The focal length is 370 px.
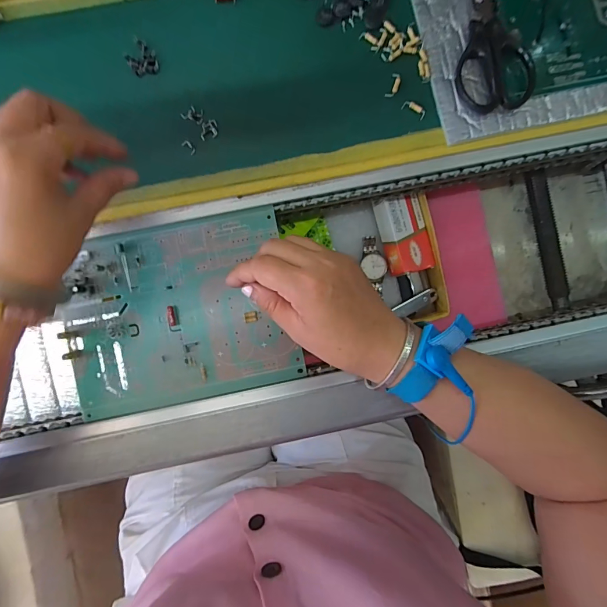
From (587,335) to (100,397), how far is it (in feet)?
1.355

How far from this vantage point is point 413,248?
0.371 m

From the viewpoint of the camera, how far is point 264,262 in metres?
0.246

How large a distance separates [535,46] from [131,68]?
0.327 metres

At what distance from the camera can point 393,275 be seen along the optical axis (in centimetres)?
39.0

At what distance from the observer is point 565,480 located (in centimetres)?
25.7

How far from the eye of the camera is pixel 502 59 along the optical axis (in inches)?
11.63

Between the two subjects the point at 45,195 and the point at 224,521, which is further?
the point at 224,521

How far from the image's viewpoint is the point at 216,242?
0.309 meters

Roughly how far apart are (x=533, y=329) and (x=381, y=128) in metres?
0.216

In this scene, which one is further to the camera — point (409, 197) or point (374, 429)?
point (374, 429)

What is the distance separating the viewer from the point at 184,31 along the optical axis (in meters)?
0.303

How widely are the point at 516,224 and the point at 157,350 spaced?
40.4cm

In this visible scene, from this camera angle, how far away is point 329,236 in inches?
15.27

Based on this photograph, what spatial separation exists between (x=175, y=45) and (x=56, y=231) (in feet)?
0.632

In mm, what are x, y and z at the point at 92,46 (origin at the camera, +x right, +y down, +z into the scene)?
(-168, -205, 296)

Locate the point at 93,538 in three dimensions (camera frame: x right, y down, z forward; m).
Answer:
(-0.355, 0.396, 0.627)

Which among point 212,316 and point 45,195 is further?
point 212,316

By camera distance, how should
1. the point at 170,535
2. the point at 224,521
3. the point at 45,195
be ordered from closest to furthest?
the point at 45,195, the point at 224,521, the point at 170,535

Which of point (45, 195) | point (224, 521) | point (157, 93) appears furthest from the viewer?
point (224, 521)

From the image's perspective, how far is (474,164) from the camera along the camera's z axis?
0.318 m

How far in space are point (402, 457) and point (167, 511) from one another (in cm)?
29.1

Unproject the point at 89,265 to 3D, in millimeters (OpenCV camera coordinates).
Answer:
(-175, -31, 303)
